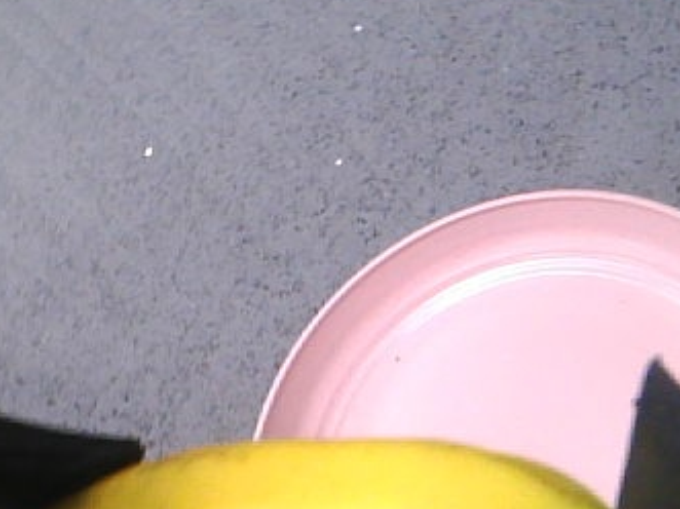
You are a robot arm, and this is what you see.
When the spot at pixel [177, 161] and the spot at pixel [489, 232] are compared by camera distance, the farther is the spot at pixel [177, 161].
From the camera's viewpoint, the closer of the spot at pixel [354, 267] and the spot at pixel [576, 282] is the spot at pixel [576, 282].
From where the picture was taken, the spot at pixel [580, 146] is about 0.432 m away.
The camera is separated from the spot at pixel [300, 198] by 0.506 m.
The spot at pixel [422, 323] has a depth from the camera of 0.411 m.
